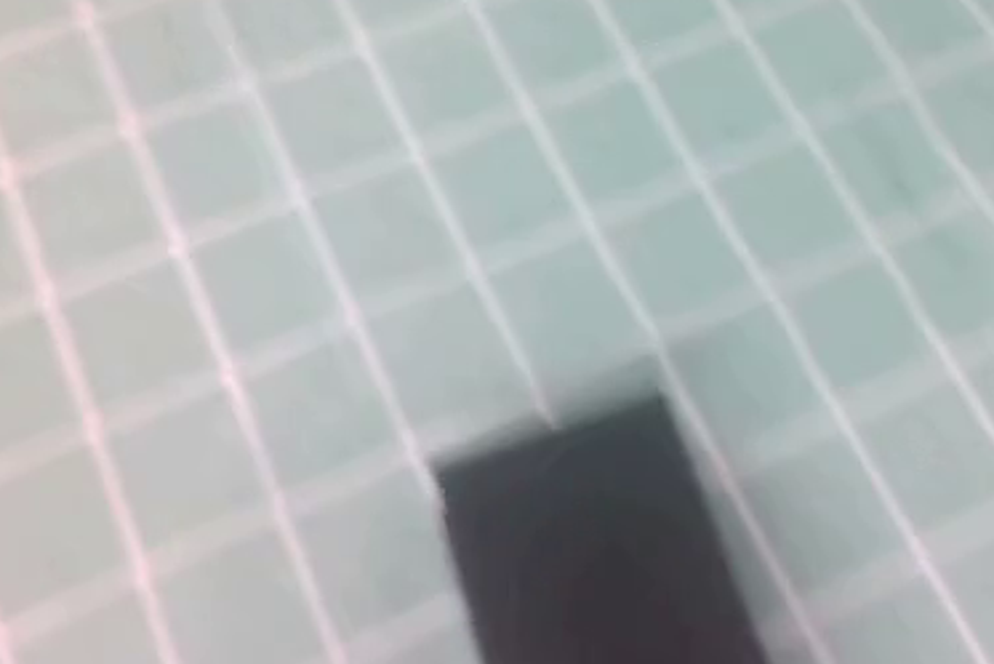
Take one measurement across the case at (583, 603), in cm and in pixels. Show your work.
True span ≈ 7.1 cm
Opposite edges: (474, 640), (730, 555)
Span in the image = √((730 − 474)² + (640 − 555)²) = 270 px
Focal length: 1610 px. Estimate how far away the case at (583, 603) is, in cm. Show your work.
Depth = focal length × true span / span in the image = 1610 × 7.1 / 270 = 42.3 cm
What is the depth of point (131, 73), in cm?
56.1
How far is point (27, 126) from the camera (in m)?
0.55
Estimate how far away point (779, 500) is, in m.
0.49
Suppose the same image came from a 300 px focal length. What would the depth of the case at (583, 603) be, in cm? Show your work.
Depth = focal length × true span / span in the image = 300 × 7.1 / 270 = 7.9 cm
